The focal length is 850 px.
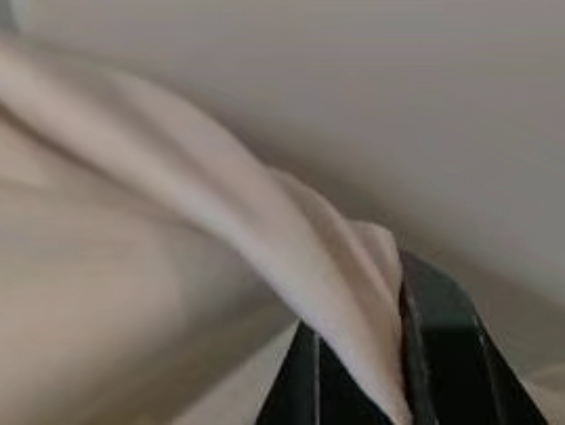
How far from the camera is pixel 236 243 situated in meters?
0.091

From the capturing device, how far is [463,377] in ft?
0.263

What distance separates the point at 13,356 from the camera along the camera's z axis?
3.91 inches

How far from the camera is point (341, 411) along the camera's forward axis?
0.261 ft

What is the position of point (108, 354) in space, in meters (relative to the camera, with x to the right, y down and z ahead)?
(-0.020, 0.016, 0.100)

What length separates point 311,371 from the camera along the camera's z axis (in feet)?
0.270

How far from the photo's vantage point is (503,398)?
0.260ft

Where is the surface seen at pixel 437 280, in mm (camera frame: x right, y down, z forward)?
(16, 7, 89)

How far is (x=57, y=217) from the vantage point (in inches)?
4.15

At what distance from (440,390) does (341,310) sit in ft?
0.041

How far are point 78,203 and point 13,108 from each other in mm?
14

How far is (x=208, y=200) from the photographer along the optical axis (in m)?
0.093

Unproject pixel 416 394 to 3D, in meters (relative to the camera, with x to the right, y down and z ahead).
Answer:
(0.013, 0.017, 0.080)

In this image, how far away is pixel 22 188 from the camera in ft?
0.355

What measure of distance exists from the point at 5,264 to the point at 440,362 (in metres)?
0.054
